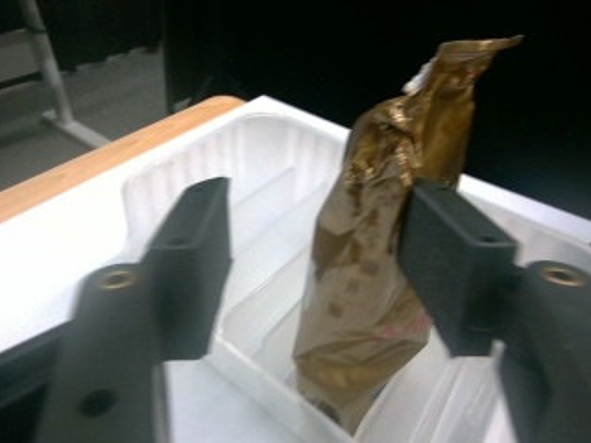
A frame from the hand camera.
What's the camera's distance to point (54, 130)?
~167.1 cm

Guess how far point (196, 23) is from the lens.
~133.2 cm

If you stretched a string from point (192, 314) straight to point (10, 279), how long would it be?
~25.9 cm

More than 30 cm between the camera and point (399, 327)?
nope

